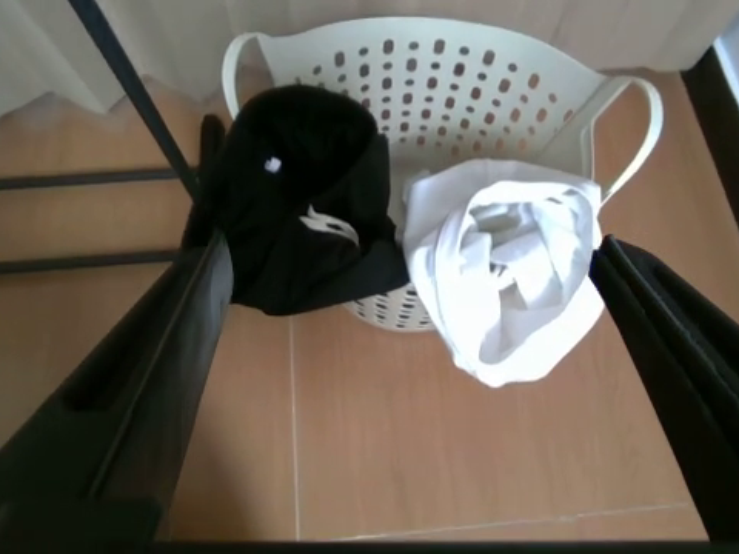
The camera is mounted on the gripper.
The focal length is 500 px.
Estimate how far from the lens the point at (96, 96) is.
35.9 inches.
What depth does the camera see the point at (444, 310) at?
19.0 inches.
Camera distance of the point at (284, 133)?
20.0 inches.
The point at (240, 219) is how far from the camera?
20.3 inches.
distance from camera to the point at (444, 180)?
24.5 inches.
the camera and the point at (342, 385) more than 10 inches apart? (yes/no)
Yes.
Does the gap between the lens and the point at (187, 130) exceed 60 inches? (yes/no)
No.
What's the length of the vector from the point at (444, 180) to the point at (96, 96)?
27.0 inches.
